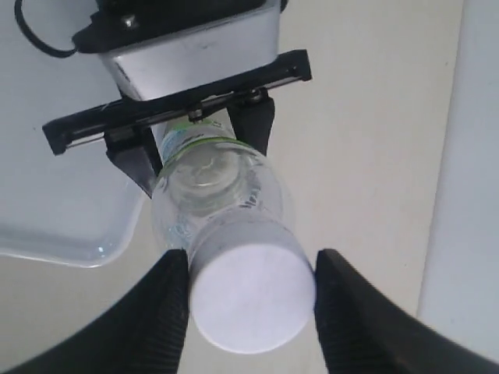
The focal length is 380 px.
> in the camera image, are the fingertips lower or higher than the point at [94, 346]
In the camera image, the fingertips appear higher than the point at [94, 346].
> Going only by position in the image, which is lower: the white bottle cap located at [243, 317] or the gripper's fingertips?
In the image, the white bottle cap located at [243, 317] appears lower than the gripper's fingertips.
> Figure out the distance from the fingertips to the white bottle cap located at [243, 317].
The straight-line distance between the gripper tips and the white bottle cap is 41mm.
